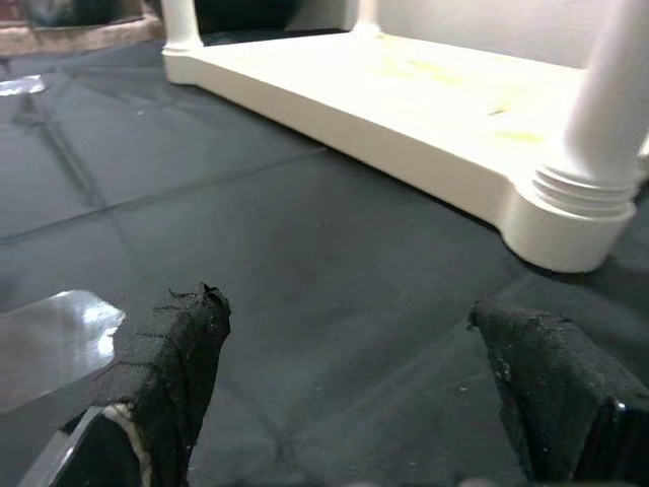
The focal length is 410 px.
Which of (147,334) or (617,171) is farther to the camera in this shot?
(617,171)

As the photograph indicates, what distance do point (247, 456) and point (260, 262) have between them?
4.05 inches

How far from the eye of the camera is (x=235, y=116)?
0.412 m

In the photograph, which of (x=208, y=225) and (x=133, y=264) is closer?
(x=133, y=264)

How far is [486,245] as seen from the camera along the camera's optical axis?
0.234 m

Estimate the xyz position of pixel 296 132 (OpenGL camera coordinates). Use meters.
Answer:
(-0.030, 0.103, -0.381)

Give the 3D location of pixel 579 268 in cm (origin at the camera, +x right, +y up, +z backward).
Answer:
(12.8, -1.2, -21.2)

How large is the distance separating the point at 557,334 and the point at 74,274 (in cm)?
20.8

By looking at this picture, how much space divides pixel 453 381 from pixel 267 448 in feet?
0.232

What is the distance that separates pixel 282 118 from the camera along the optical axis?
386 millimetres

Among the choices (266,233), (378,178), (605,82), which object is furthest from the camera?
(378,178)

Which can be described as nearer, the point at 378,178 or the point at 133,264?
the point at 133,264

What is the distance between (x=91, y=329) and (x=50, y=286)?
0.041 metres

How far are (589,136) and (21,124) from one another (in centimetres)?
44.3

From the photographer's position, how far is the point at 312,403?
14.7 cm

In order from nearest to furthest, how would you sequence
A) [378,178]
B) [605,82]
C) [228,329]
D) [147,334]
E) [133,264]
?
[147,334], [228,329], [605,82], [133,264], [378,178]

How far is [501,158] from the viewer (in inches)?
10.05

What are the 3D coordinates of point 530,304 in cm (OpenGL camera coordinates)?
(9.2, -2.8, -19.0)

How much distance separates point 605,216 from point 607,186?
1.5 centimetres

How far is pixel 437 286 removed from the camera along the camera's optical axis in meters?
0.202

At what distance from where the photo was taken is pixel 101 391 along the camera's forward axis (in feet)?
0.205

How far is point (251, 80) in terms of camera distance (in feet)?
1.341

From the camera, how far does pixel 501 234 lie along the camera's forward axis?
244 mm
